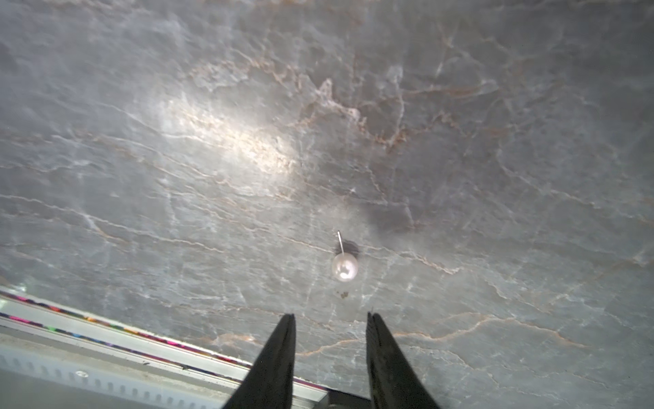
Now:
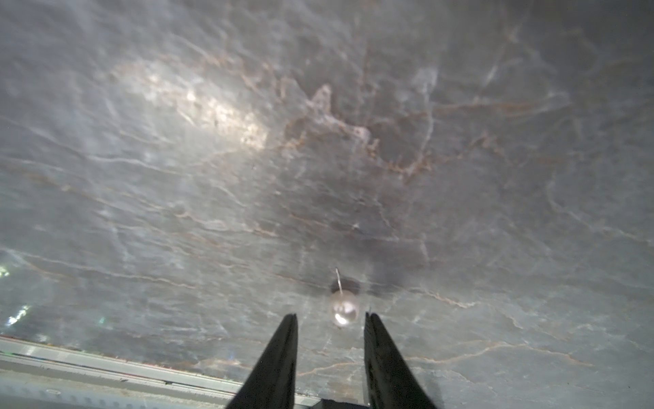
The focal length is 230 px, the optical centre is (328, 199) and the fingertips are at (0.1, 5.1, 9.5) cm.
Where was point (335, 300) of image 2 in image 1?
[338, 265]
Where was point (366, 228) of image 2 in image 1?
[361, 193]
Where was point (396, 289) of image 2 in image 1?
[389, 253]
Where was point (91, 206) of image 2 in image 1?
[155, 175]
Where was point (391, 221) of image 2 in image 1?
[380, 185]
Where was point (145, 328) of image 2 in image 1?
[176, 296]
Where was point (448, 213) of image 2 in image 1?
[423, 178]
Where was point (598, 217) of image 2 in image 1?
[544, 181]
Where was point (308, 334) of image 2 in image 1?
[315, 304]
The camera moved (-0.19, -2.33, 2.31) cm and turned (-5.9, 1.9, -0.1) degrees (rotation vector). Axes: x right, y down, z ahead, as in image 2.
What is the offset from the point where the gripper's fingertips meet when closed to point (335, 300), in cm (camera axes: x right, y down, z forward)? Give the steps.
Match in image 1: (338, 265)
Lens distortion: small
Corrected for the turn = (338, 265) rotated by (5.9, -1.9, 0.1) degrees = (330, 240)
Parallax in y = 240 − 300 = -60 px
Pixels from centre = 240 − 199 = 41 px
Depth = (focal length × move down − pixels from centre × move ahead) ÷ parallax = (230 × (-2.33) − 41 × 2.31) ÷ (-60) = (-535.9 − 94.71) ÷ (-60) = -630.61 ÷ (-60) = 10.5 cm
Right of the camera ≈ 0.3 cm
Down from the camera ≈ 4.3 cm
Offset = (right, down, depth) − fingertips = (0.3, 4.3, 10.5) − (0.1, 5.1, 9.5) = (0.2, -0.8, 1.0) cm
If I closed now, would that point be between the fingertips? maybe
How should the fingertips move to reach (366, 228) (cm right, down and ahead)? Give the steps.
Match in image 1: (361, 193)
Lens distortion: small
Corrected for the turn = (361, 193) rotated by (5.9, -1.9, 0.1) degrees = (354, 169)
Parallax in y = 169 − 228 = -59 px
Pixels from centre = 169 − 199 = -30 px
Depth = (focal length × move down − pixels from centre × move ahead) ÷ parallax = (230 × (-2.33) − (-30) × 2.31) ÷ (-59) = (-535.9 − (-69.3)) ÷ (-59) = -466.6 ÷ (-59) = 7.9 cm
Right of the camera = (x − centre x) × depth ÷ focal length = (366 − 328) × 7.9 ÷ 230 = 1.3 cm
Down from the camera = (y − centre y) × depth ÷ focal length = (228 − 199) × 7.9 ÷ 230 = 1.0 cm
Offset = (right, down, depth) − fingertips = (1.3, 1.0, 7.9) − (0.1, 5.1, 9.5) = (1.2, -4.1, -1.6) cm
If I closed now, would that point be between the fingertips? no
